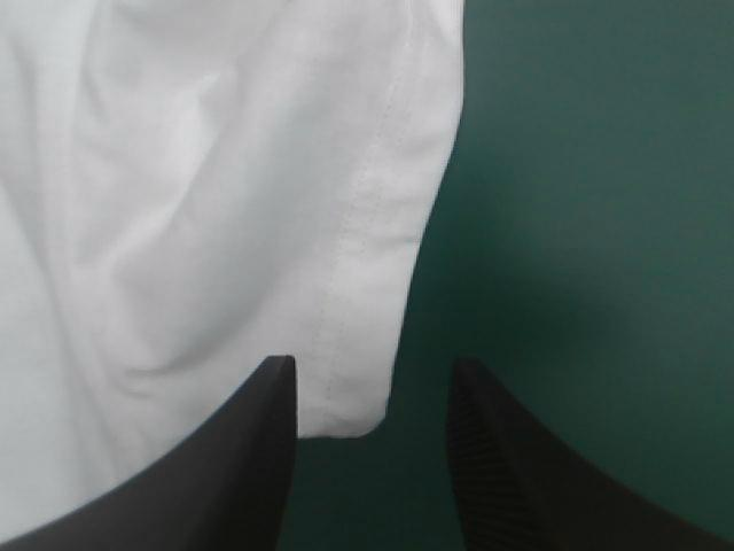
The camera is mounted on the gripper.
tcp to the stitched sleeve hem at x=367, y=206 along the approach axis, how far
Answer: 5.0 centimeters
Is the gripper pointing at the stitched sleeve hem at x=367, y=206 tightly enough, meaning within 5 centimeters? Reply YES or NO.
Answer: YES
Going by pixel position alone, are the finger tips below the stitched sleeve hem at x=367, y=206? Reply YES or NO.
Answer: YES
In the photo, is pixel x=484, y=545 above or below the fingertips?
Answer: below
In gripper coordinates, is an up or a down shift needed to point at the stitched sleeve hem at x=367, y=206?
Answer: up
